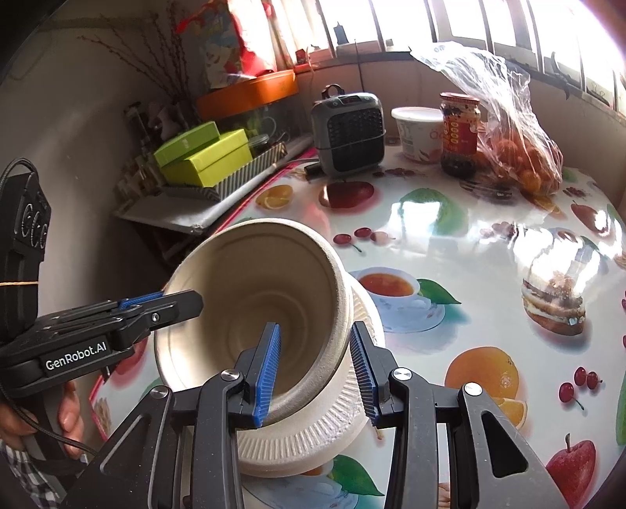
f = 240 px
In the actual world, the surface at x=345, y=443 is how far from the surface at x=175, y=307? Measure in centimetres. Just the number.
13.2
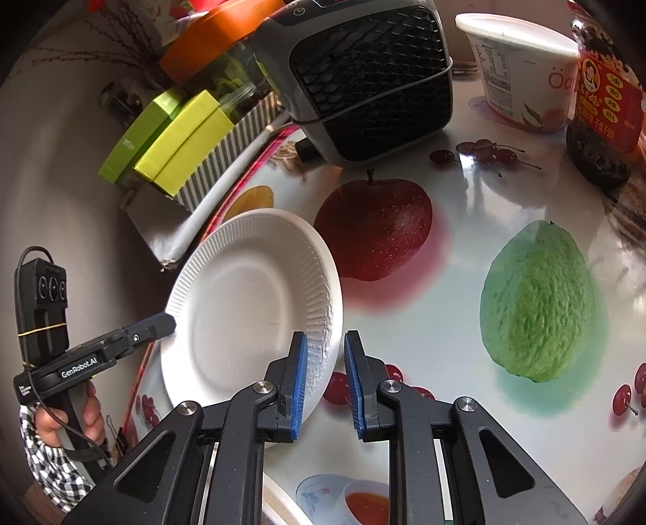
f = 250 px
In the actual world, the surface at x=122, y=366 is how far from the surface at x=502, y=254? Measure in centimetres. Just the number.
114.4
